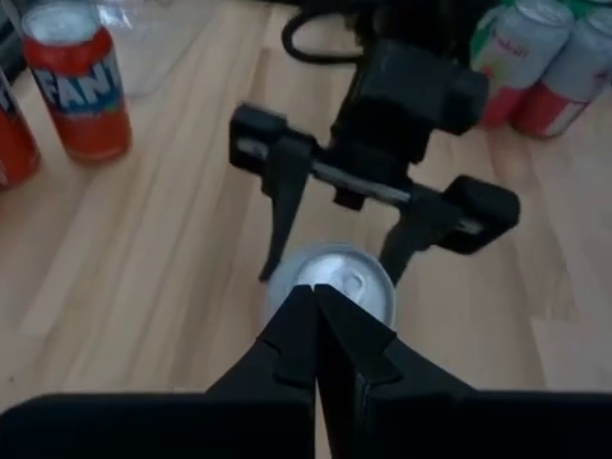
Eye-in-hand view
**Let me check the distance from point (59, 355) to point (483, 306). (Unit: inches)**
13.1

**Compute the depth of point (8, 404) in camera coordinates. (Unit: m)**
0.248

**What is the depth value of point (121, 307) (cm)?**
29.8

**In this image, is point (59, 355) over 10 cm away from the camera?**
yes

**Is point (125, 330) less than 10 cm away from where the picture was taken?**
no

